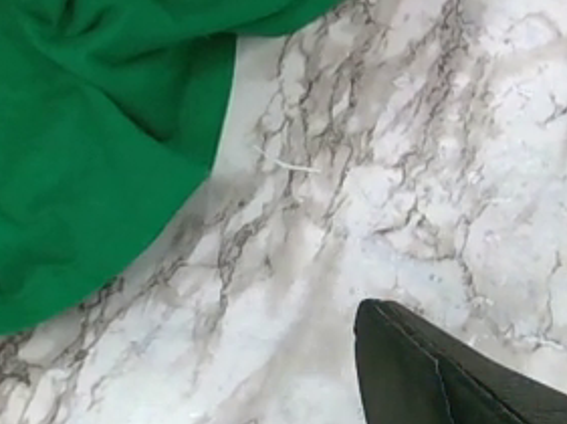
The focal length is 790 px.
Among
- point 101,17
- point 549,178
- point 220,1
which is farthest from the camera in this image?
point 549,178

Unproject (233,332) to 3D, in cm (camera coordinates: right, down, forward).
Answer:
(-2.7, 6.3, 41.8)

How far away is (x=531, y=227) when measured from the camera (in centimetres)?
43.8

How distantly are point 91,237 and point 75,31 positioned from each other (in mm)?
104

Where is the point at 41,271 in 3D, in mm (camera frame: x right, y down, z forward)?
(-121, 30, 384)

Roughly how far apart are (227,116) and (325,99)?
0.057 meters

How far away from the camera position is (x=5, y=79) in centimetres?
40.3

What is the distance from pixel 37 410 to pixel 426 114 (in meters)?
0.268

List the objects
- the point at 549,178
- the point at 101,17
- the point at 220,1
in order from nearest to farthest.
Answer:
the point at 101,17
the point at 220,1
the point at 549,178

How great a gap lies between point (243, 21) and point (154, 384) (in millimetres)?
201

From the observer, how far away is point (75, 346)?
414 mm

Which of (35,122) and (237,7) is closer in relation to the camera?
(35,122)

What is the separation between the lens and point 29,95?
0.401 m

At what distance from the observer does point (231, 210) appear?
0.439m

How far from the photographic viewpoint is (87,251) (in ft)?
1.272

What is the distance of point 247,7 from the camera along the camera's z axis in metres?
0.428

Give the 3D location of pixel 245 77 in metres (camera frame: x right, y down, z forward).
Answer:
(-0.023, -0.078, 0.464)

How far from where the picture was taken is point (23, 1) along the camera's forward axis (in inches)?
15.14

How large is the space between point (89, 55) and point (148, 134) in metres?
0.052

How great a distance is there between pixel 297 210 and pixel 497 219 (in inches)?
4.16

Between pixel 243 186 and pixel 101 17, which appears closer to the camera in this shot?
pixel 101 17

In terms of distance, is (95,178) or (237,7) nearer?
(95,178)

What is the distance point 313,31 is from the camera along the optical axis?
1.553 feet
